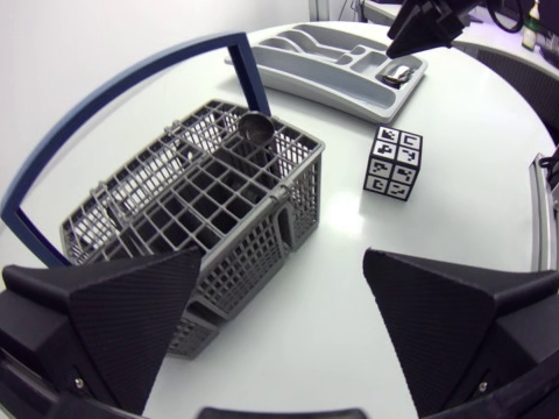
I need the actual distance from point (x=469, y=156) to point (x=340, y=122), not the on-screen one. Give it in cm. 22.1
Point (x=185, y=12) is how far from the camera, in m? 0.573
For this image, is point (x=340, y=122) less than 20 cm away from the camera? no
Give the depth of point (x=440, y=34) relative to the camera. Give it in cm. 17.6
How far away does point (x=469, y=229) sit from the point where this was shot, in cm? 26.6
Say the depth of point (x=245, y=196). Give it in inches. 7.6
